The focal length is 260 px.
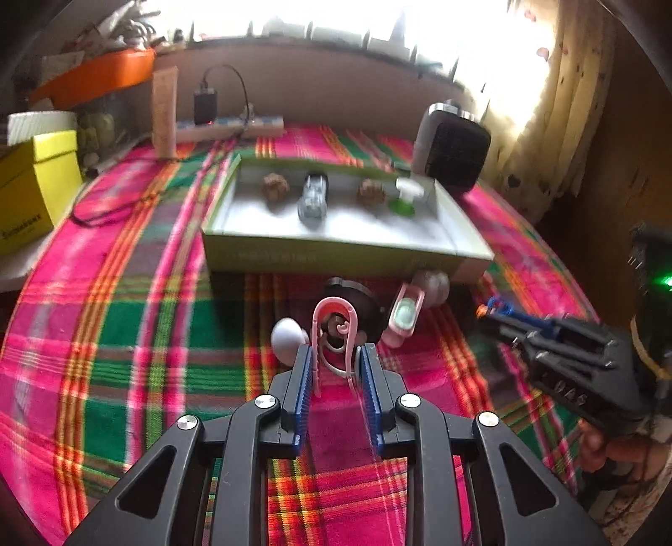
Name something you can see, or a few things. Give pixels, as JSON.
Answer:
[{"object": "round black disc", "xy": [361, 307]}]

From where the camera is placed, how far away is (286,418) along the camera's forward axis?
0.072 metres

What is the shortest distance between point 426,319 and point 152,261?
225 mm

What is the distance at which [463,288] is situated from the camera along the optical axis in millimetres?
220

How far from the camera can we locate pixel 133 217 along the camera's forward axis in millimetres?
204

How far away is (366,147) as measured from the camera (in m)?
0.449

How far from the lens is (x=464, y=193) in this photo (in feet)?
1.208

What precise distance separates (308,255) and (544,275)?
33.1cm

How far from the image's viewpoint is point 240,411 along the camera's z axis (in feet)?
0.232

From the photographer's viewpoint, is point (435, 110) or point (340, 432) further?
point (435, 110)

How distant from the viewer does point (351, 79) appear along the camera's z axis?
47.5 centimetres

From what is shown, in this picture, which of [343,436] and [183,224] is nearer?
[343,436]

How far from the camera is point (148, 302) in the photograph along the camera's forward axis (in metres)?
0.150

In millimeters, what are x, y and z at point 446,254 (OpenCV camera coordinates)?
(86, -24, 188)

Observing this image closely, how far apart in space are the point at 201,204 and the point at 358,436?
249 mm

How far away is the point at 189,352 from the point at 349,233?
16.9 centimetres

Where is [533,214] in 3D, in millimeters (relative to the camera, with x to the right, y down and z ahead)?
(739, -264, 735)

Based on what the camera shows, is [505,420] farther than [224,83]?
No
